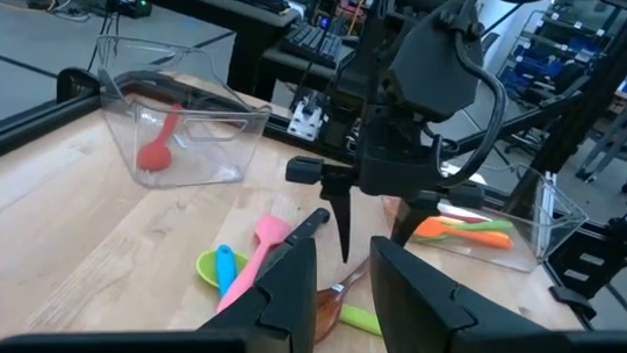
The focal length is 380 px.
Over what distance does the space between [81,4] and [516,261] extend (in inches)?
192.41

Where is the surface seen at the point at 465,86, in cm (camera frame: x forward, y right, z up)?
(26.8, 10.7, 6.3)

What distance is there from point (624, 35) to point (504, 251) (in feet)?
1.173

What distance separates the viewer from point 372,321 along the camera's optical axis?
1.172 feet

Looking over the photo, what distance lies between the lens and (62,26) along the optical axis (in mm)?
3499

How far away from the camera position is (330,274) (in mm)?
410

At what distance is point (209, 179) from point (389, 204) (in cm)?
26.7

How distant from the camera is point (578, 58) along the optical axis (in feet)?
15.421

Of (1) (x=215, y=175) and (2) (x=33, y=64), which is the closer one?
(1) (x=215, y=175)

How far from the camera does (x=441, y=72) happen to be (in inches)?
10.44

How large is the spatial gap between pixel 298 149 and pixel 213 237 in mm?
296

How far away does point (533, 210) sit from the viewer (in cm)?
61.6

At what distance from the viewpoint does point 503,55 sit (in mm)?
5106

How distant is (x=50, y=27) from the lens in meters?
3.368

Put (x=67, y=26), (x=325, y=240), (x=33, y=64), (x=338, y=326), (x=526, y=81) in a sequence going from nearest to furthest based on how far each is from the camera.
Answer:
(x=338, y=326)
(x=325, y=240)
(x=33, y=64)
(x=67, y=26)
(x=526, y=81)

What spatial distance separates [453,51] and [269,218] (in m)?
0.282

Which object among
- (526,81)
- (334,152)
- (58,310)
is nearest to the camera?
(58,310)

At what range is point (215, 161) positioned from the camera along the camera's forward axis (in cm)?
46.6

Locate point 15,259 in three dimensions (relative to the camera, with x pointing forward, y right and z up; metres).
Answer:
(0.301, -0.247, -0.069)

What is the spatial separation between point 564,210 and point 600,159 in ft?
15.794

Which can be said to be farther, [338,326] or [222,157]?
[222,157]

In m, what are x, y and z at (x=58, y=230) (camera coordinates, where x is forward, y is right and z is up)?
(0.342, -0.238, -0.050)

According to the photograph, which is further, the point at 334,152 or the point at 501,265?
the point at 334,152
